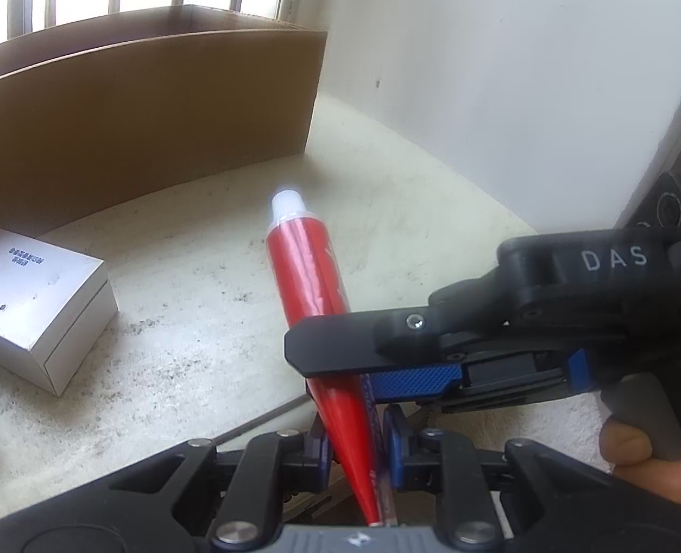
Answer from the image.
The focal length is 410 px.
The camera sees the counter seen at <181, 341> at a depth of 13.9 centimetres.
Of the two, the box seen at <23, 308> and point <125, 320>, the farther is point <125, 320>.
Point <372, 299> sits 17.7 centimetres from the camera.
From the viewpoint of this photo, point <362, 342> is 10.4 centimetres away.
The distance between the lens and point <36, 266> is 11.6 centimetres.
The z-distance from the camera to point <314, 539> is 5.5 centimetres.
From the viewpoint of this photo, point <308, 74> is 21.9 centimetres away.
